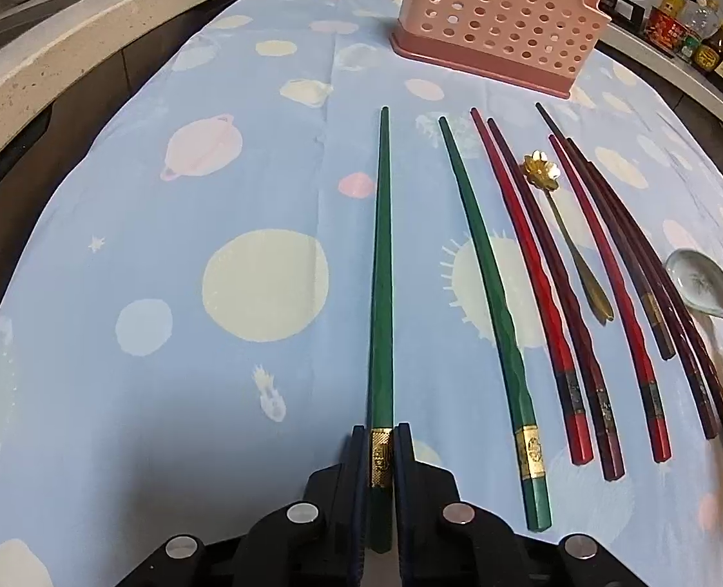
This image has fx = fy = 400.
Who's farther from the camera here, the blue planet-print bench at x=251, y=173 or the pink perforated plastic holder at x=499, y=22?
pink perforated plastic holder

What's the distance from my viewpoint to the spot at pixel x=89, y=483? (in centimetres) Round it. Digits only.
10

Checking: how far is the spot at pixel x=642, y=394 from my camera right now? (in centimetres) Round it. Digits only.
15

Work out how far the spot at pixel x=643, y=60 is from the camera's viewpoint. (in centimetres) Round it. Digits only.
53

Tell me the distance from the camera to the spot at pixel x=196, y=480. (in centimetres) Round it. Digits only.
11

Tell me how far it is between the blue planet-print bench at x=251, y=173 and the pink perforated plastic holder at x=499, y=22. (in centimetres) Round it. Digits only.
25

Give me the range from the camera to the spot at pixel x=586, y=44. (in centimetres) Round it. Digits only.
28

